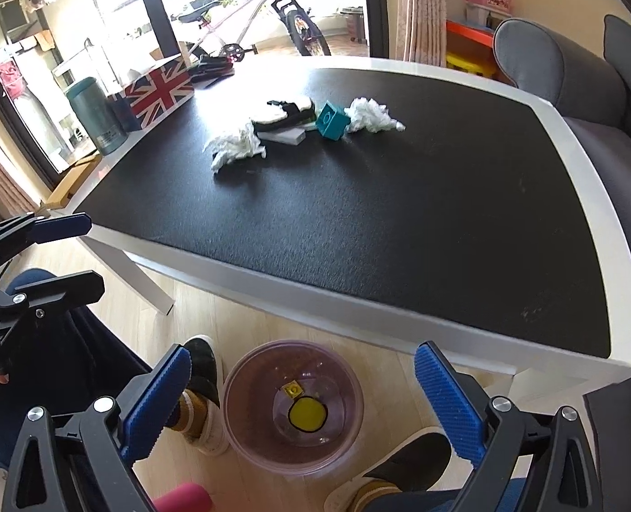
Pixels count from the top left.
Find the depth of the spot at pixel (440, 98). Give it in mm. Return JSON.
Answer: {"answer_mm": 339}
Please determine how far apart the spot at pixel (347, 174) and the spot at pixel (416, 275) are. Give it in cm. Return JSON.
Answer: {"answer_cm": 11.6}
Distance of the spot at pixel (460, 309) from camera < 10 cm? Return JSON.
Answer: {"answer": false}
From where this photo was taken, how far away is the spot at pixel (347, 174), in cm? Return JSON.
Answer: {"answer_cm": 24.7}
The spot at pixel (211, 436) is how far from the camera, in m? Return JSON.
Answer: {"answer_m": 0.448}
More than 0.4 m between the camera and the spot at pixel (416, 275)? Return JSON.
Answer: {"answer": false}
